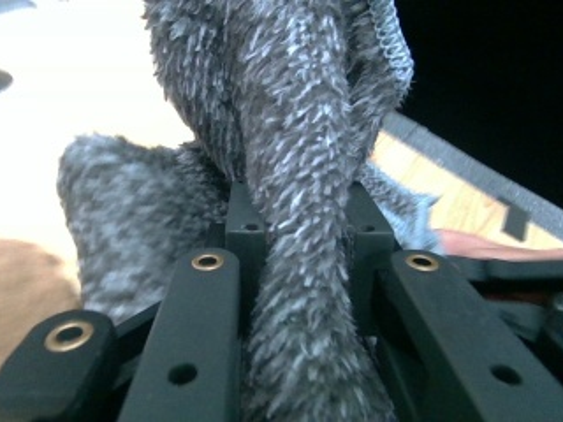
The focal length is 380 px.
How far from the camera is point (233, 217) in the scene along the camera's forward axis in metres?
0.088

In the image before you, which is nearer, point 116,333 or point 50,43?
point 116,333

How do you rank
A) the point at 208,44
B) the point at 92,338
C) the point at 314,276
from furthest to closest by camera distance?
the point at 208,44 → the point at 314,276 → the point at 92,338

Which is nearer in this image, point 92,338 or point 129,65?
point 92,338

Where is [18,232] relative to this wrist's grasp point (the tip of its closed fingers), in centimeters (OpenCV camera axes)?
(-17.2, 1.9, 13.3)

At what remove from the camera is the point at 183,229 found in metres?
0.118

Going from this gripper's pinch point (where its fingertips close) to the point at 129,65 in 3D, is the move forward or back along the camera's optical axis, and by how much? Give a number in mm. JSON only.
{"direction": "forward", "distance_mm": 270}

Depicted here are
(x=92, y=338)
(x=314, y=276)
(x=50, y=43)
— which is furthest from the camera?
(x=50, y=43)

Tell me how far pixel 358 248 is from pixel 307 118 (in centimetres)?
3.3

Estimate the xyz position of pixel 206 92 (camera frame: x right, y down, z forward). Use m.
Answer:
(-0.022, -0.035, 0.112)

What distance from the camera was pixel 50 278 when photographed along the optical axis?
0.227m

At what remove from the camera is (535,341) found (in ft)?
0.210

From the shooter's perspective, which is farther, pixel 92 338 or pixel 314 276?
pixel 314 276

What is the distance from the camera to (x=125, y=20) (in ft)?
1.407

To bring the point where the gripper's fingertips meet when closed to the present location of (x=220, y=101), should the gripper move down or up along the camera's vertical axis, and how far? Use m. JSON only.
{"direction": "up", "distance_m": 0.028}

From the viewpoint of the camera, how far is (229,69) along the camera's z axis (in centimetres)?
10.5

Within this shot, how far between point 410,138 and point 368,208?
35.3 cm

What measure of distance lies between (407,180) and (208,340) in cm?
34.2

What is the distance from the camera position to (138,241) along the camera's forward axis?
111mm

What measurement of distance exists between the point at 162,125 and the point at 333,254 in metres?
0.291

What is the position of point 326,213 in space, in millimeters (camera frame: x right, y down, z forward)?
(10, 1, 85)

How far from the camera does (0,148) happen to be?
0.914 ft

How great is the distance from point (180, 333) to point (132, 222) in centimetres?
6.5

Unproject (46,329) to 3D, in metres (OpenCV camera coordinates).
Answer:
(-0.038, 0.019, 0.060)

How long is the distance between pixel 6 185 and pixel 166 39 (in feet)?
0.729

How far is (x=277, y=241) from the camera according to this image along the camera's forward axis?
0.277ft

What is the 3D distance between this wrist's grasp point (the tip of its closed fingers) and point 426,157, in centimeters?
33.4
